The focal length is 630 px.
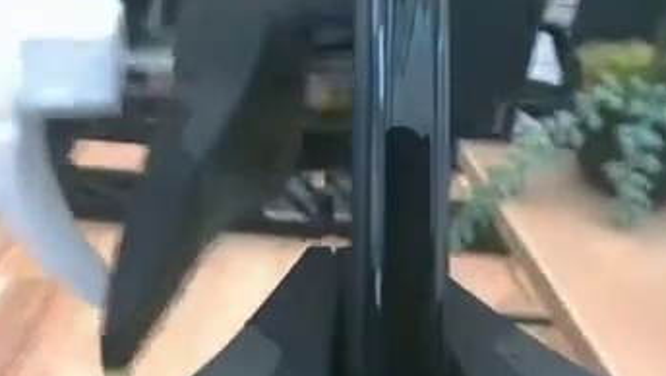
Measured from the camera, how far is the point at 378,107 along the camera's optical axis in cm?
6.8

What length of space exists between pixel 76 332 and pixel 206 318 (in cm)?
9.3

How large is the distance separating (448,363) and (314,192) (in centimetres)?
55.6

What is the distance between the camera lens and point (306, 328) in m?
0.072

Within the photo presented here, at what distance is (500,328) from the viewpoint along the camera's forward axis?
0.244 ft

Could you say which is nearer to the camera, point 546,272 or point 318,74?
point 318,74

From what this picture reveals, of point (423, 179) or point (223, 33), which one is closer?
point (423, 179)

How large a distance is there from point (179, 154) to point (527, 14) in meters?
0.636

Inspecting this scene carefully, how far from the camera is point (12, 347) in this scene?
413mm

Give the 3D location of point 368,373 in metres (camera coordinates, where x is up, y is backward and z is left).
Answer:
(-0.020, -0.069, -0.004)

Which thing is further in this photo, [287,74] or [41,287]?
[41,287]

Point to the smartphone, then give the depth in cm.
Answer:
(392,99), 6.8 cm

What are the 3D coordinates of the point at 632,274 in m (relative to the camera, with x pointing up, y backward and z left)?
(-0.042, -0.319, -0.147)

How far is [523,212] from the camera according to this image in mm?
378

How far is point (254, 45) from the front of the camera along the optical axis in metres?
0.130

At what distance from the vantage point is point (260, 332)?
0.233ft

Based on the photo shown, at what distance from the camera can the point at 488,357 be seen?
2.64 inches

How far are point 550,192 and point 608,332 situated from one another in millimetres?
149
